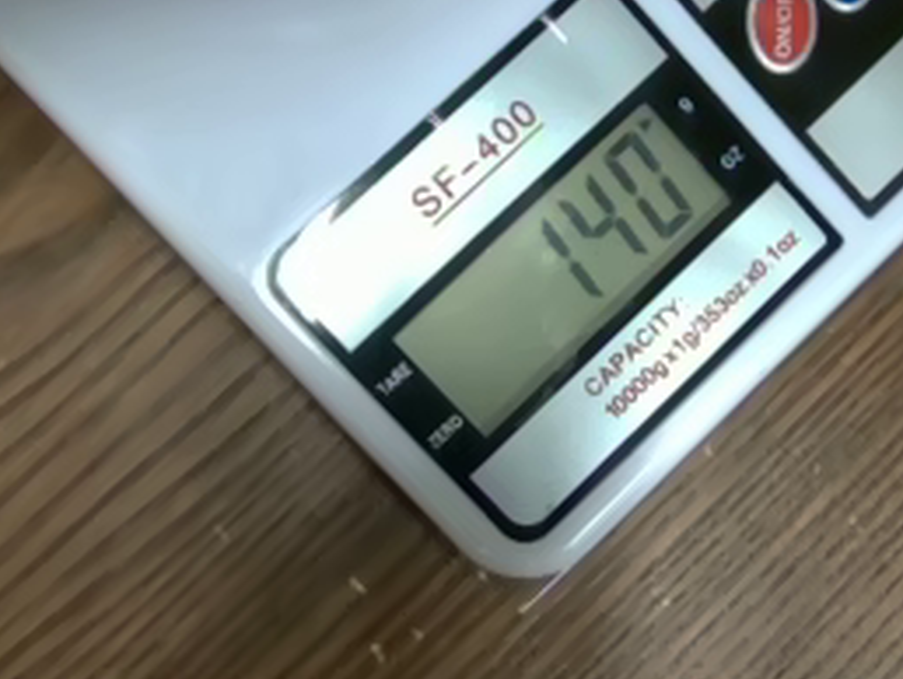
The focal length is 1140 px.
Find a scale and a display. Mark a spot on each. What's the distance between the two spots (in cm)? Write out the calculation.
Scale: at (537, 85), depth ~ 16.6 cm
Display: at (624, 211), depth ~ 16.8 cm
Difference across the image ~ 2.2 cm
Depth difference = 16.8 - 16.6 = 0.2 cm
Total distance = sqrt(difference across the image**2 + depth difference**2) = sqrt(2.2**2 + 0.2**2) = 2.2 cm
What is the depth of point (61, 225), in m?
0.18
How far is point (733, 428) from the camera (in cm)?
18.5
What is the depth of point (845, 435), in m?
0.19
